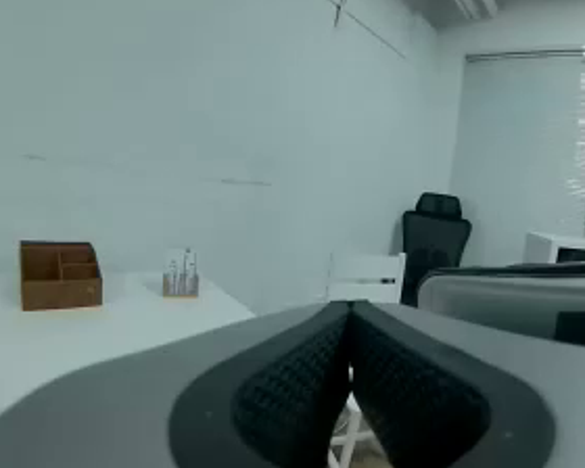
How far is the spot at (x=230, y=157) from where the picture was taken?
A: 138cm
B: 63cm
A: 138cm
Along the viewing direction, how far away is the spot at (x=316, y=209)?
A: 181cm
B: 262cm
A: 181cm
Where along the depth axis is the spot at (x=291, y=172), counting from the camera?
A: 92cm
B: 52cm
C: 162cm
C: 162cm
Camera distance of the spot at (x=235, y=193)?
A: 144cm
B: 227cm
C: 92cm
A: 144cm
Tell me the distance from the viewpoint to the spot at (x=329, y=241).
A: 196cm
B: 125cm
A: 196cm
